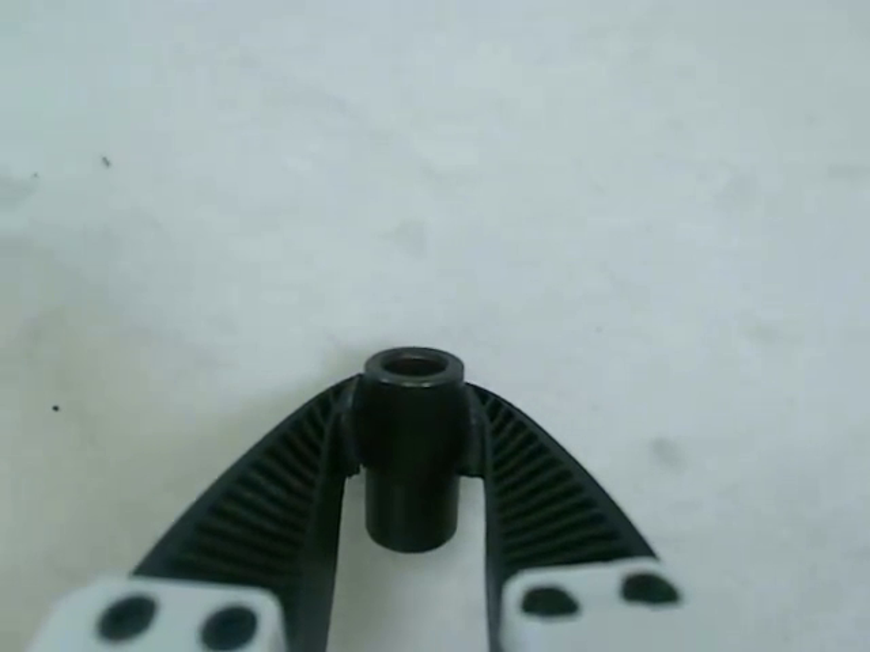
A grasp on the black sleeve near x=409, y=476 requires a jaw opening of about 2.2 centimetres.
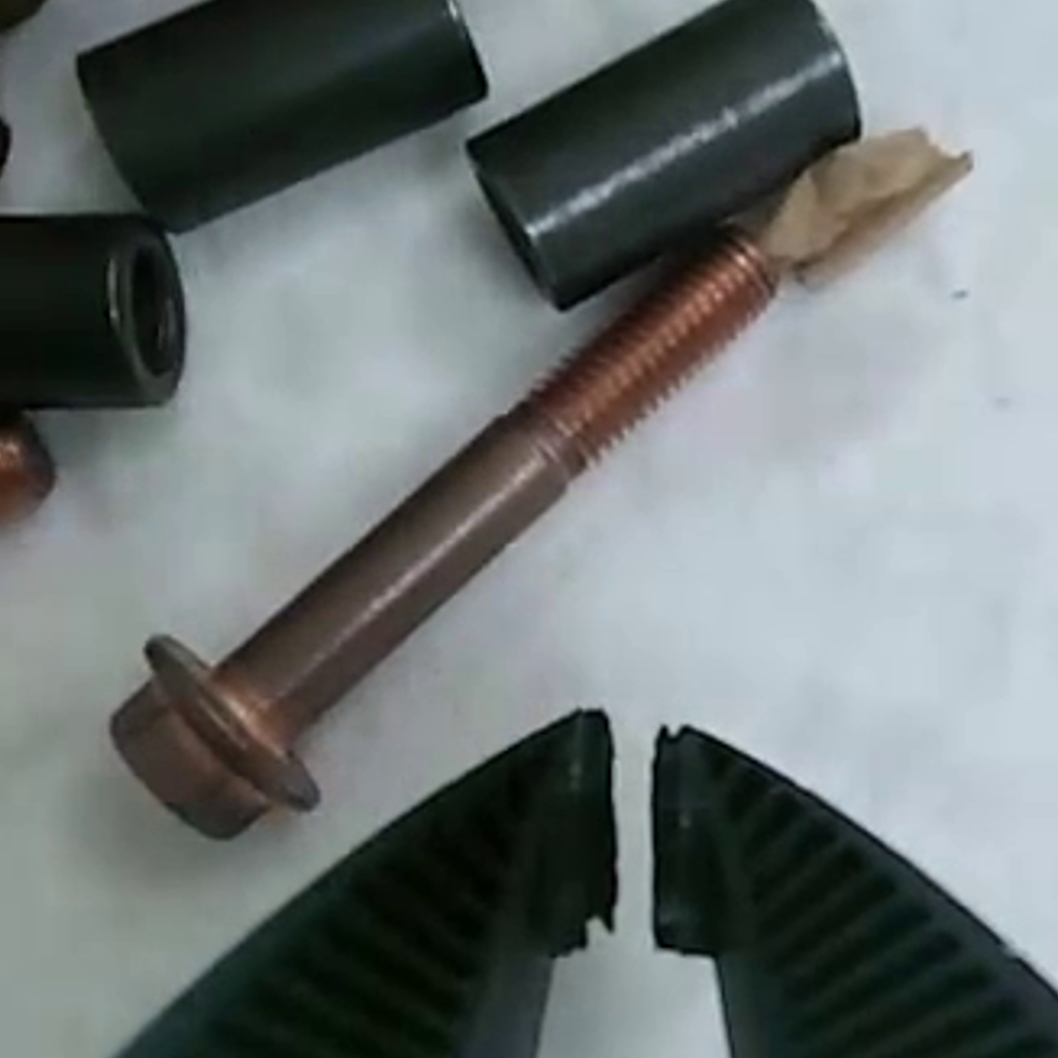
A grasp on the sleeve near x=664, y=137 requires a jaw opening of about 1.8 centimetres.
